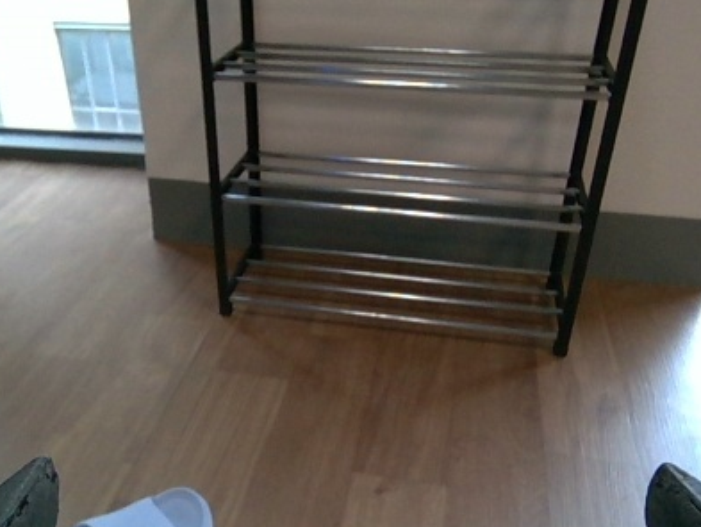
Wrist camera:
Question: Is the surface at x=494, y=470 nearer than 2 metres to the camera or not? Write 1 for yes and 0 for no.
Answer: 1

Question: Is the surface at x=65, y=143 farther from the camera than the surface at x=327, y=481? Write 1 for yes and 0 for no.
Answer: 1

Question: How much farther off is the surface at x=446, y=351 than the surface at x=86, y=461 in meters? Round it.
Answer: 0.20 metres

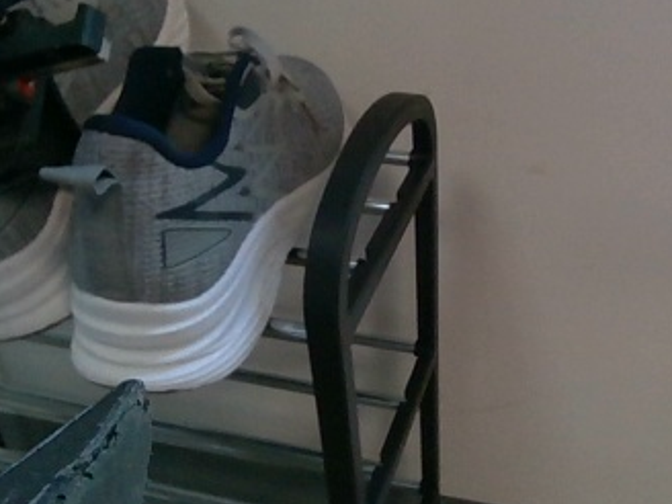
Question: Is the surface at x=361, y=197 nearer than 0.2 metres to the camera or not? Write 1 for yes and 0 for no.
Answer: 0

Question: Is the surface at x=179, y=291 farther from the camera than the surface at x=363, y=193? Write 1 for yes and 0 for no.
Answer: 0

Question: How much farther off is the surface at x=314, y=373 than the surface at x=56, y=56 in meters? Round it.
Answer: 0.07 metres

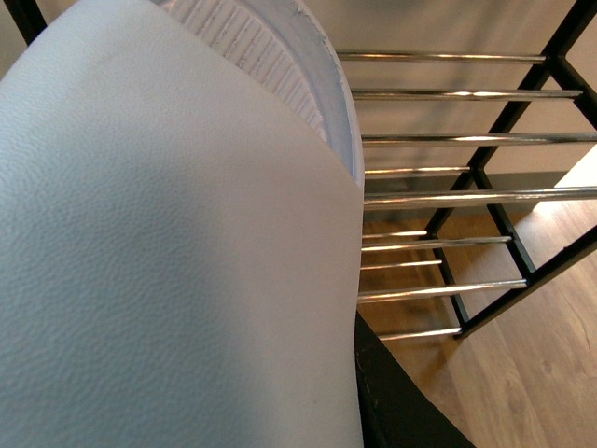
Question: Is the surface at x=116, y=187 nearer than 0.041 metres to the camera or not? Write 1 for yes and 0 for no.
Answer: 0

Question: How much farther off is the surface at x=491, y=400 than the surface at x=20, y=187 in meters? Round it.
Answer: 0.52 metres

